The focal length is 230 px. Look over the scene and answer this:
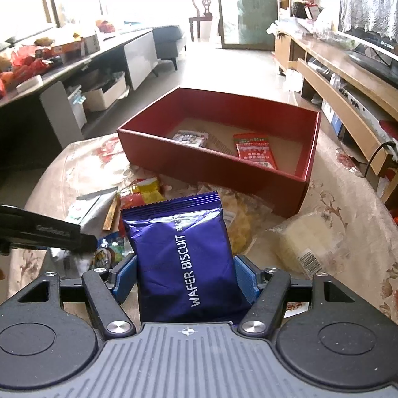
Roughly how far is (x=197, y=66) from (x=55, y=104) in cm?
142.3

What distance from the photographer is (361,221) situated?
25.4cm

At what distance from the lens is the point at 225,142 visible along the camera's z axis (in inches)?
14.93

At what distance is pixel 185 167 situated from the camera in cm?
30.0

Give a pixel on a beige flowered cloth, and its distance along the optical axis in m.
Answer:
[371, 245], 0.230 m

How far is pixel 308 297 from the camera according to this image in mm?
81

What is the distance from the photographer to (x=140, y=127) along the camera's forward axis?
0.358 m

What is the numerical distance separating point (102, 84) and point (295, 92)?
87.4 cm

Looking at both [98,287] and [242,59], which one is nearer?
[98,287]

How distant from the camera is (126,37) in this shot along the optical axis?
103.8cm

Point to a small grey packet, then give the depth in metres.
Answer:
[190, 138], 0.367 metres

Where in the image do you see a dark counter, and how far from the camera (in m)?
(54, 74), 0.532 m

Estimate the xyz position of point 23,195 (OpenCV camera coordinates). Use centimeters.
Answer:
(-69.3, -2.0, 71.6)

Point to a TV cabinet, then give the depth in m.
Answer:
(339, 102), 0.463 m

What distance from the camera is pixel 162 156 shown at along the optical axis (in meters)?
0.308

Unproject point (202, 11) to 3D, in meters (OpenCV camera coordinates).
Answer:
(0.095, -2.815, 2.559)

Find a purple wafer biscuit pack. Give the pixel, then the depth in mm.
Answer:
[182, 250], 128 mm

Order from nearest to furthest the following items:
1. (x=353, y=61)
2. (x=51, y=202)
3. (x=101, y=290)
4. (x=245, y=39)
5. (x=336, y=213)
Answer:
(x=101, y=290) → (x=336, y=213) → (x=51, y=202) → (x=353, y=61) → (x=245, y=39)

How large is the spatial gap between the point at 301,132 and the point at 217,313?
335mm

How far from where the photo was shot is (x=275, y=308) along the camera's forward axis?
0.064 m

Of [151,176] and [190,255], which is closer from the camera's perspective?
[190,255]

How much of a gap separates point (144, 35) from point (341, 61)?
44.91 inches

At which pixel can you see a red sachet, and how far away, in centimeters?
(255, 150), 34.3 centimeters
